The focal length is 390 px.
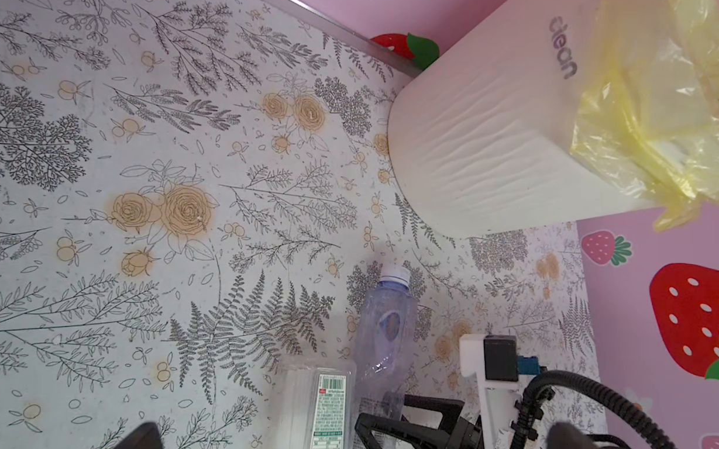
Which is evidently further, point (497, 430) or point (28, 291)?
point (497, 430)

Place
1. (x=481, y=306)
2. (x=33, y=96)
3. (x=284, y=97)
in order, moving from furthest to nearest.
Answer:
(x=481, y=306) → (x=284, y=97) → (x=33, y=96)

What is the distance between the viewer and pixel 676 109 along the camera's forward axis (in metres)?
0.265

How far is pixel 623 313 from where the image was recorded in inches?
29.76

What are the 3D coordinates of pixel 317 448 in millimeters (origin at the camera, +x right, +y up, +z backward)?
(-33, -162, -306)

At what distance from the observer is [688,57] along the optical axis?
252 mm

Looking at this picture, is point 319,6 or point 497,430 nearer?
point 497,430

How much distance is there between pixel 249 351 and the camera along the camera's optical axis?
1.139ft

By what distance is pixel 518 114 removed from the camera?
347 millimetres

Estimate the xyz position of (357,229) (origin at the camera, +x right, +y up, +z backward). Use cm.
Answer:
(-0.3, -0.6, -44.6)

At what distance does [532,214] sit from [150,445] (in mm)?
393

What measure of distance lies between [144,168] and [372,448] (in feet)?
0.954

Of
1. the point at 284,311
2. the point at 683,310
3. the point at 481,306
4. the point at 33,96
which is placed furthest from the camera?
the point at 683,310

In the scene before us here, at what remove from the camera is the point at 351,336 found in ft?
1.359

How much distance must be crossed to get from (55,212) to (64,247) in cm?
2.5

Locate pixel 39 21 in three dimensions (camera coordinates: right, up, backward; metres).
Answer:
(-0.246, 0.146, -0.300)

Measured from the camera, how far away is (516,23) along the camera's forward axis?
0.355 m

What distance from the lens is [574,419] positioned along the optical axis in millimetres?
640

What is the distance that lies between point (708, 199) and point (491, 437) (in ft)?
0.807

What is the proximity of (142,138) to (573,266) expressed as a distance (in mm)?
730

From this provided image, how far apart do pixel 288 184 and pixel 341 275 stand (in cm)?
10.6

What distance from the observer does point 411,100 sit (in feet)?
1.561

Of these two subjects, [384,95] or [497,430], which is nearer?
[497,430]
